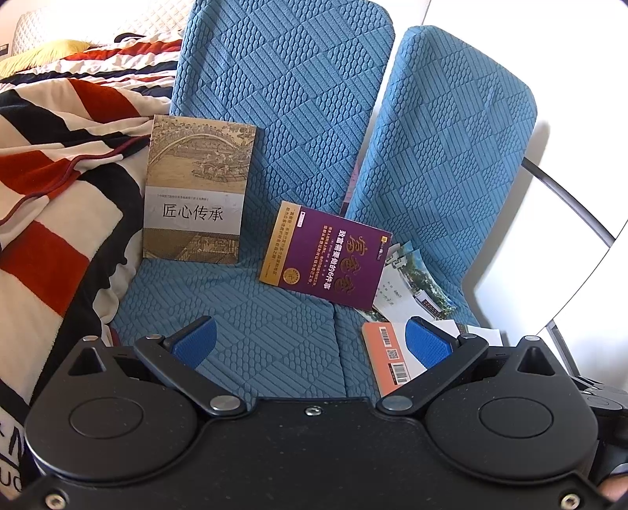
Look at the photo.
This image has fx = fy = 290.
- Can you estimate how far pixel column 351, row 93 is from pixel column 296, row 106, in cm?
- 9.8 centimeters
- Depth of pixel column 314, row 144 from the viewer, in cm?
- 50.9 centimeters
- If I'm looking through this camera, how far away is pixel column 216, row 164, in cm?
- 48.0 centimeters
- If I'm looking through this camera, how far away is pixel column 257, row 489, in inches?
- 1.5 inches
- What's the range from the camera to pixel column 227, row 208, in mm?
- 512 millimeters
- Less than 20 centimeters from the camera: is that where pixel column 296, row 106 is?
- no
